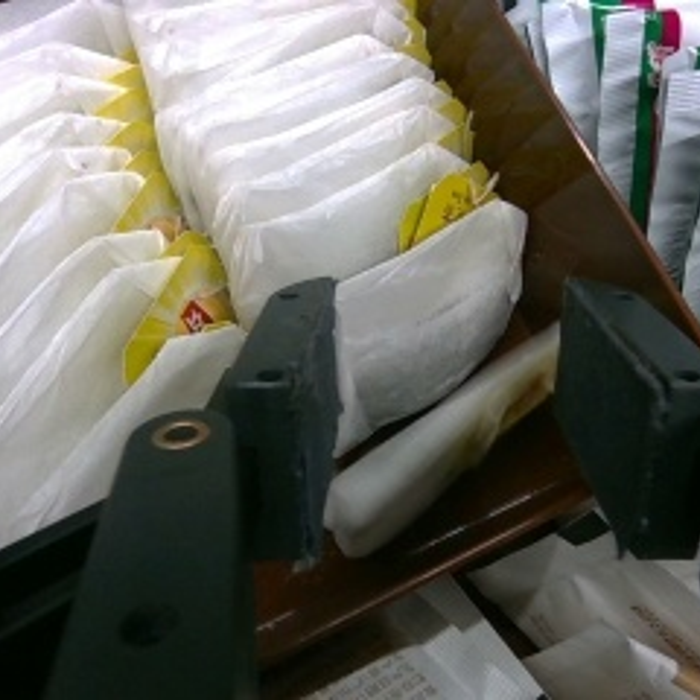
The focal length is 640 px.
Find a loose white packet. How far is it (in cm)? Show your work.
Location: (444, 438)
Endpoints: (431, 413), (470, 467)
Apparent size = √((470 − 431)² + (467 − 413)²) = 67 px
Actual size ≈ 1.2 cm
Depth = focal length × actual size / apparent size = 640 × 1.2 / 67 = 11.5 cm
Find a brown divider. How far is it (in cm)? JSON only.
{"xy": [546, 205], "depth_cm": 12.5}
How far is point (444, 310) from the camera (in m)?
0.12
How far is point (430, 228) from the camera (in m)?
0.12
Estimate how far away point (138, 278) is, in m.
0.11
